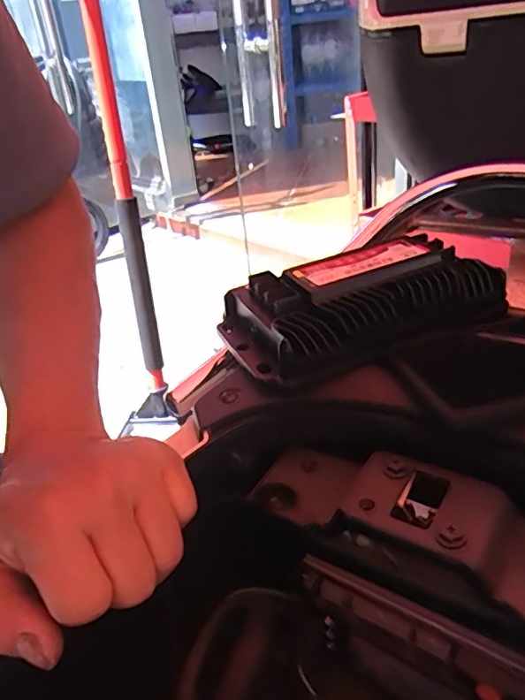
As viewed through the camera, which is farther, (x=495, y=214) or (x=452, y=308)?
(x=495, y=214)

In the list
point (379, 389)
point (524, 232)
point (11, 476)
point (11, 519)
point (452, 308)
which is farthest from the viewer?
point (524, 232)

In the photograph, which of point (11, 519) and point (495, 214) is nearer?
point (11, 519)

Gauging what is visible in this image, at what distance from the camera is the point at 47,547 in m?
0.22

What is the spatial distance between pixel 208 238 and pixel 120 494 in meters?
2.39

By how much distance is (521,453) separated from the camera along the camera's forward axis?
25.5 cm

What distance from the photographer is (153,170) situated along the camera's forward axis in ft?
9.18

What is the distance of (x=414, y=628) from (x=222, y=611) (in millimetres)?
125

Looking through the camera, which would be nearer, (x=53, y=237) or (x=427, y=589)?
(x=427, y=589)

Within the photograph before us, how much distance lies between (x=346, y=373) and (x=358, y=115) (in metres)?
1.18

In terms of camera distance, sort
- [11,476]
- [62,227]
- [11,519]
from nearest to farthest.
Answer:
[11,519], [11,476], [62,227]

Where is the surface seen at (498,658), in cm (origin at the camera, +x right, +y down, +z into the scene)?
(12.1, 15.8, 28.8)

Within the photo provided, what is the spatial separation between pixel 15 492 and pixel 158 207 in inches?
105.18

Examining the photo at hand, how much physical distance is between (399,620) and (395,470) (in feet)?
0.32

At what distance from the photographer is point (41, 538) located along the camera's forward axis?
22.4 centimetres

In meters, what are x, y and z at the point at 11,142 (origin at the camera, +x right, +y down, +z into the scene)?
(-0.141, -0.116, 0.315)

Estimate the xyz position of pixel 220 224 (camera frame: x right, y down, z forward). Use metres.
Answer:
(-0.187, -0.561, 2.498)

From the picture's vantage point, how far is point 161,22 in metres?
2.53

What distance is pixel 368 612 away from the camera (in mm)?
327

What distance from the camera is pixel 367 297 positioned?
0.32 m

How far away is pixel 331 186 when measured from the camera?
253.8 cm

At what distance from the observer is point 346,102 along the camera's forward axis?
4.396ft

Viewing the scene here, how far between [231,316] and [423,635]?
0.714 ft
